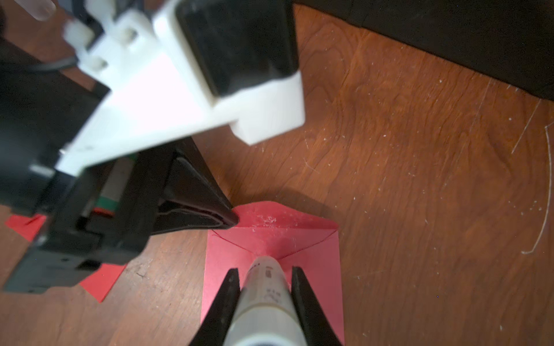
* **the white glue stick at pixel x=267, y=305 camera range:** 60 millimeters
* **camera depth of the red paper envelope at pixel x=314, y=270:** 157 millimeters
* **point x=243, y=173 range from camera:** 174 millimeters
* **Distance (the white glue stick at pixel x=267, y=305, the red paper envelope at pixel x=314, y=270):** 111 millimeters
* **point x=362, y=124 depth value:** 184 millimeters
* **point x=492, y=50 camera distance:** 166 millimeters
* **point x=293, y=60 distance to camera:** 58 millimeters
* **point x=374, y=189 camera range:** 171 millimeters
